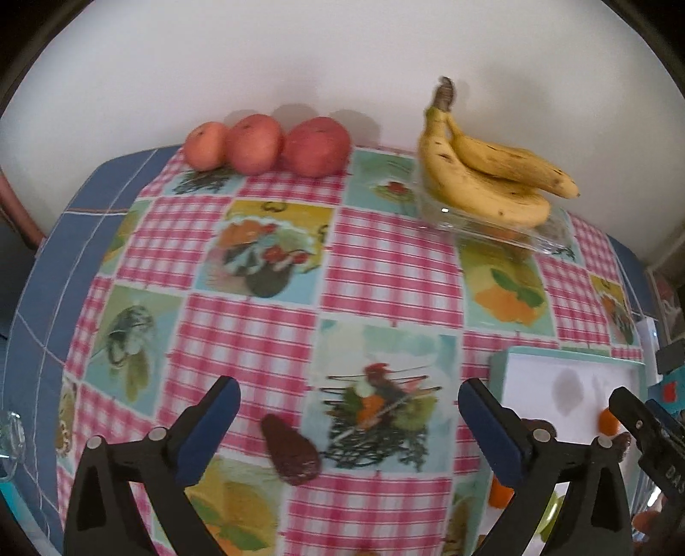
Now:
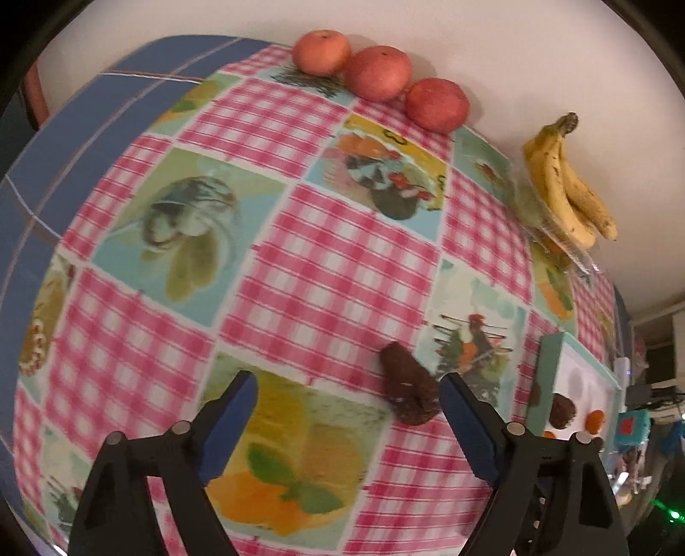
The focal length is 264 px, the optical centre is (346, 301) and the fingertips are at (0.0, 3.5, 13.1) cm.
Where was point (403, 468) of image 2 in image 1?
[314, 519]
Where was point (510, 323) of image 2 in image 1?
[432, 359]
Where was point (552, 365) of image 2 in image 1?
[498, 389]
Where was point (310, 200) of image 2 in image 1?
[199, 305]
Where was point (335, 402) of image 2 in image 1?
[237, 465]
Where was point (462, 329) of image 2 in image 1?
[357, 384]
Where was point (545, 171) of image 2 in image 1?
[430, 166]
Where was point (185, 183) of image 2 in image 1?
[124, 314]
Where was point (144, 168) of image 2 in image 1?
[100, 305]
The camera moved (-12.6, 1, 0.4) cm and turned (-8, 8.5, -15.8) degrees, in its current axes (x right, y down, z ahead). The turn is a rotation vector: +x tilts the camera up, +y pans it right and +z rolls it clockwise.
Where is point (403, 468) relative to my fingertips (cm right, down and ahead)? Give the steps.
Match in image 1: (314, 519)
Lens distortion: too large to triangulate
Depth by eye ≈ 15.3 cm
Right of the camera ≈ 3.9 cm
Down from the camera ≈ 11.6 cm
From the fingertips = (right, down, depth) - fingertips = (3.9, 11.6, 15.3) - (0.0, 3.5, 13.1) = (3.9, 8.1, 2.2) cm
Between the fingers? no
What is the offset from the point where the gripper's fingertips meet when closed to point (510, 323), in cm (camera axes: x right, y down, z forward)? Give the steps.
Match in image 1: (432, 359)
Lens distortion: too large to triangulate
Depth by eye ≈ 21.1 cm
Right of the camera ≈ 15.3 cm
Down from the camera ≈ 2.1 cm
From the fingertips = (right, down, depth) - fingertips = (15.3, 2.1, 21.1) - (0.0, 3.5, 13.1) = (15.3, -1.4, 8.0) cm
Between the fingers? no
